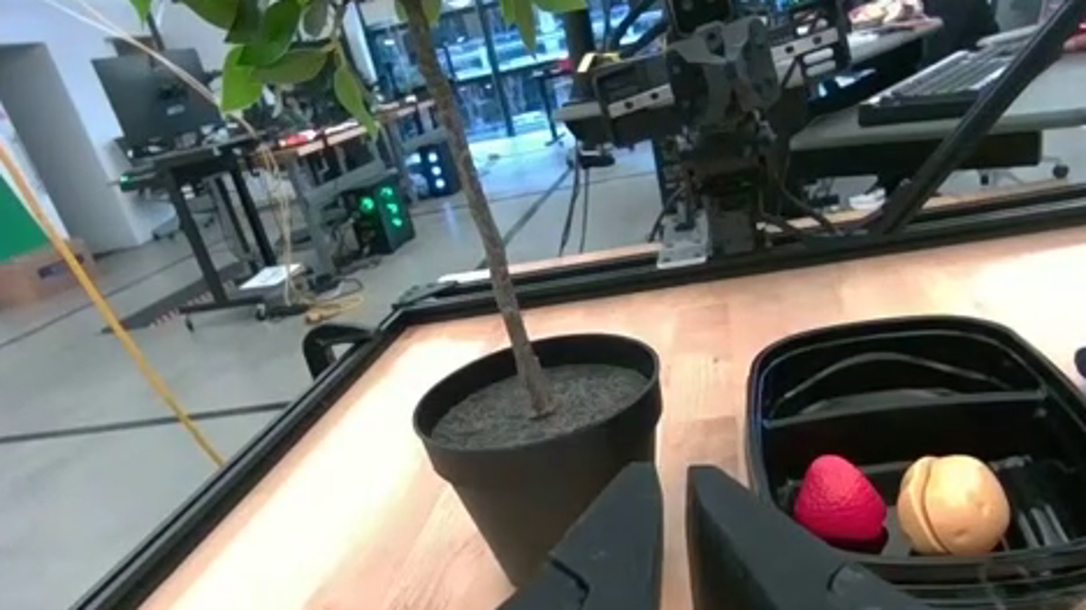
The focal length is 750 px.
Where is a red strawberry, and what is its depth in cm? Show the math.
Pixel: (838, 504)
Edges: (803, 484), (882, 524)
Apparent span = sqrt((882 - 803)^2 + (524 - 484)^2) = 89 px
Actual span ≈ 3.9 cm
Depth = focal length * actual span / apparent span = 750 * 3.9 / 89 = 32.9 cm
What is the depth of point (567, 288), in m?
0.799
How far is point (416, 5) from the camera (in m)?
0.296
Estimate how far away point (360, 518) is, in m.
0.481
